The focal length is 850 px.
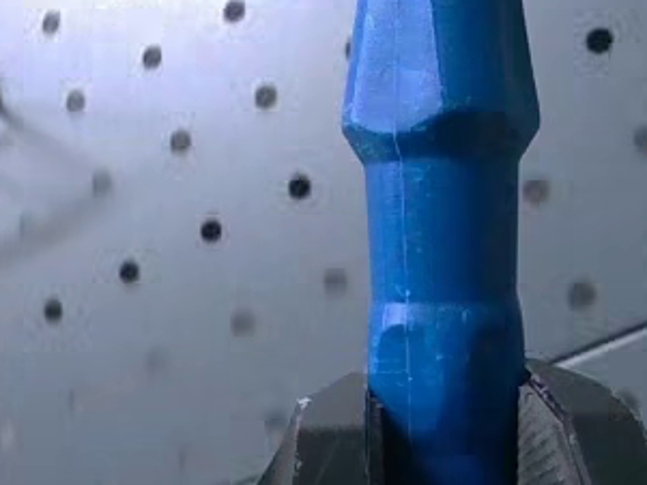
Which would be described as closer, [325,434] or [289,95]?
[325,434]

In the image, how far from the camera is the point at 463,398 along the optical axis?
0.089 meters

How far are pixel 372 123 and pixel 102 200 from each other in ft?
0.524

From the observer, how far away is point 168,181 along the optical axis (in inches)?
9.10

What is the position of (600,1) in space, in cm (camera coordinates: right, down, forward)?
(6.3, -5.5, 19.6)

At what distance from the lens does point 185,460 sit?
0.217m

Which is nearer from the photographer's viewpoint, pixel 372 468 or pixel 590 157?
pixel 372 468

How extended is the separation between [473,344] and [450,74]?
0.094ft

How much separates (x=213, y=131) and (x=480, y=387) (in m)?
0.153

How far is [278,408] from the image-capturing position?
8.23 inches

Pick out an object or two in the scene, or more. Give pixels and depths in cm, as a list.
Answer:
- blue-handled screwdriver (439, 209): 9.1 cm

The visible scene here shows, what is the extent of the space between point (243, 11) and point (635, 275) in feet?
0.400

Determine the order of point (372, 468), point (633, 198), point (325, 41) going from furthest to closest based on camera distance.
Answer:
point (325, 41)
point (633, 198)
point (372, 468)

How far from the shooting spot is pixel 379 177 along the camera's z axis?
96mm

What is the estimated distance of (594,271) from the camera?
0.185m

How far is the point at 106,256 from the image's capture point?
235 mm

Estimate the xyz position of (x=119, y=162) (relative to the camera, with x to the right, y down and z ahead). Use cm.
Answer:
(-5.6, -2.2, 23.8)

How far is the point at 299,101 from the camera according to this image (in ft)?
0.722
